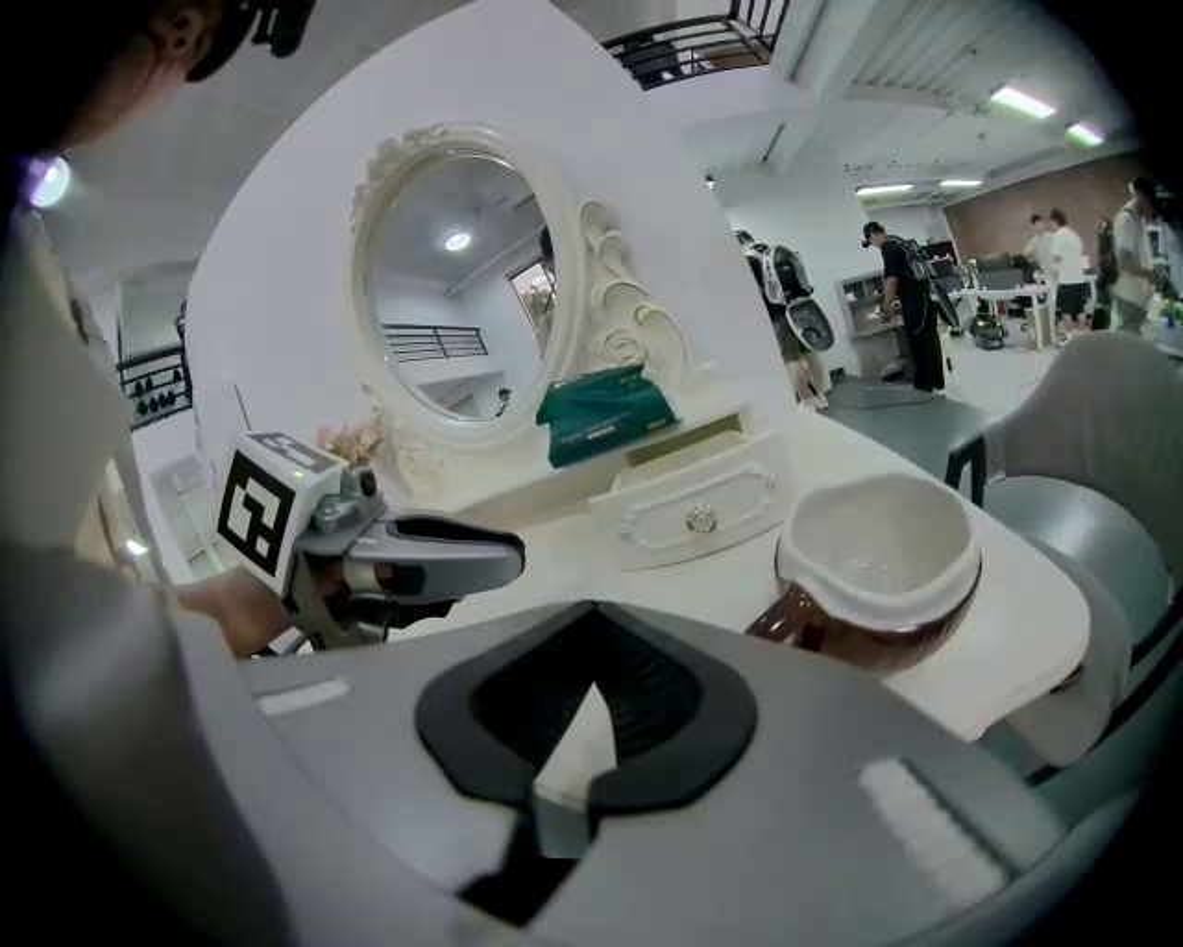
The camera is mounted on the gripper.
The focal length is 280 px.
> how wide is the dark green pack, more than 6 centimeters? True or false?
True.
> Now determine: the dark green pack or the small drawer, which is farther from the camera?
dark green pack
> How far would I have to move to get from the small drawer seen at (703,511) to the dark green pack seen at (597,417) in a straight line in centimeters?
15.1
